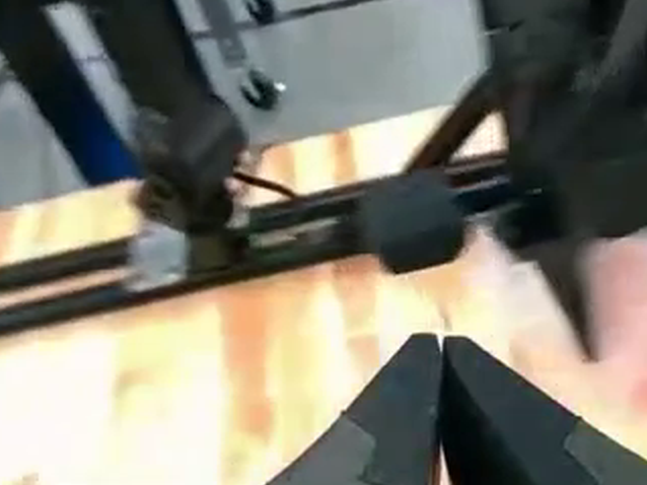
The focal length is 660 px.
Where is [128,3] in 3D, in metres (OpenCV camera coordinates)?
(-0.125, -0.155, 0.440)

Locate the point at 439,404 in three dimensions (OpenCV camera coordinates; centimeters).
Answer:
(1.5, 2.1, 8.2)

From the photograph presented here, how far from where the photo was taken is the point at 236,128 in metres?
0.546

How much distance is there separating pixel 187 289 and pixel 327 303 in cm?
14.5

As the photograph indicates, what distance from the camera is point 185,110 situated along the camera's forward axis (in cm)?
50.2

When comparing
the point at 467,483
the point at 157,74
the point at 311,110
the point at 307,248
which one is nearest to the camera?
the point at 467,483

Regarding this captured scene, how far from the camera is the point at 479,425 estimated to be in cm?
7.7

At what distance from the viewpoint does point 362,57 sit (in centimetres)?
208.0

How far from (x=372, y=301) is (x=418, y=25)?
5.760ft

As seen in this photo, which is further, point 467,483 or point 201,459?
point 201,459

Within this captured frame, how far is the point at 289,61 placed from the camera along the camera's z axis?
7.086ft

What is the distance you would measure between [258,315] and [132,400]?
131 millimetres

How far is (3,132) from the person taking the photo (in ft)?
7.005

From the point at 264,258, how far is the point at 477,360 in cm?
55.2

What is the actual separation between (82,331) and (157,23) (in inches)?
13.20

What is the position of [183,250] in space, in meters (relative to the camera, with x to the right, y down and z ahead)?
(-0.136, 0.008, 0.663)

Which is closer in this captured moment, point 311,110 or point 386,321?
point 386,321

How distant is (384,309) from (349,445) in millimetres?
523

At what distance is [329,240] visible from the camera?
635 mm

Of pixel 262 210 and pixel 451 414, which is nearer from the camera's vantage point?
pixel 451 414

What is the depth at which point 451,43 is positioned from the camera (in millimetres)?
2024

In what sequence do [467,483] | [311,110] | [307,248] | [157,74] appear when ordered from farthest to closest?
[311,110], [307,248], [157,74], [467,483]

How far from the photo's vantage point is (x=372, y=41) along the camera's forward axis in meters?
2.142
